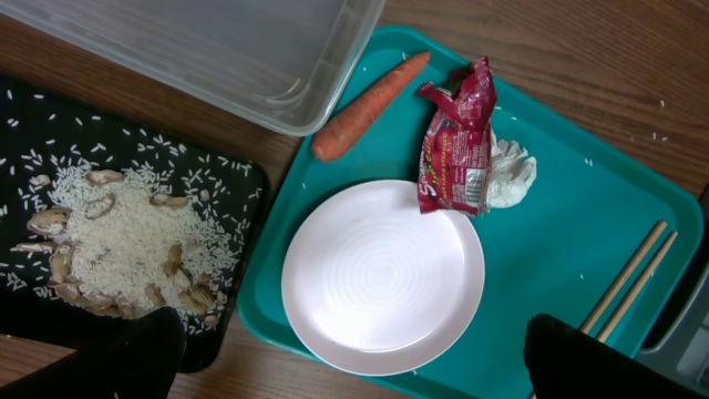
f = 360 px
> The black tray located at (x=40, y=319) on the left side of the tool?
yes
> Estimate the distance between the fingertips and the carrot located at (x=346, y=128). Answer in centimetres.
About 21.8 cm.
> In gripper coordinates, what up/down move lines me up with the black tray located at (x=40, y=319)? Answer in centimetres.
Shift 15.1 cm down.
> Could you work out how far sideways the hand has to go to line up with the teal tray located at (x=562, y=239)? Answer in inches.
Close to 8.4 in right.
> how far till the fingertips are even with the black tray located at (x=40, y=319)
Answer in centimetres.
That'd be 15.5 cm.
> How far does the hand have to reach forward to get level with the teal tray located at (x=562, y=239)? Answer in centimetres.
About 24.4 cm, forward only.
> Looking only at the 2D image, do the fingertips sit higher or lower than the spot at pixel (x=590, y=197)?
The fingertips are lower in the 2D image.
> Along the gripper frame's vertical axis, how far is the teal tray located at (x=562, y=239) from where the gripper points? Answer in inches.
Move the gripper 5.0 in down.
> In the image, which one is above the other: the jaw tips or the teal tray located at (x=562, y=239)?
The teal tray located at (x=562, y=239) appears above the jaw tips in the image.
